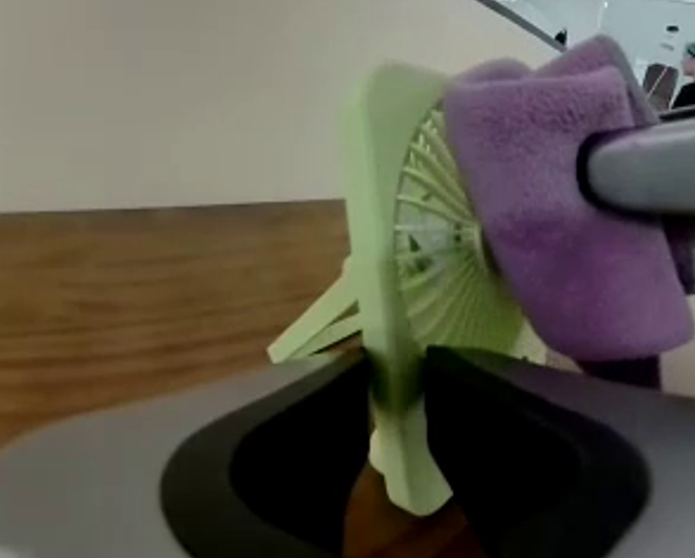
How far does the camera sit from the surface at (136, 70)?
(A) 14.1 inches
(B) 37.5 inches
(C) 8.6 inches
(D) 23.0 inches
C
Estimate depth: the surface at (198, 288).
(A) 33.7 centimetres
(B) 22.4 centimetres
B
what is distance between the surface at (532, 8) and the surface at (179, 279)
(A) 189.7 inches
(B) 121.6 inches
A
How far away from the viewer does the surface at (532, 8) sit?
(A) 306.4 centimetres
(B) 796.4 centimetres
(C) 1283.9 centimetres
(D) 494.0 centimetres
A
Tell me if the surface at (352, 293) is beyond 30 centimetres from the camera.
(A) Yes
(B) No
B
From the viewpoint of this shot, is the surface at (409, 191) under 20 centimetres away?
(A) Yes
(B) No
A
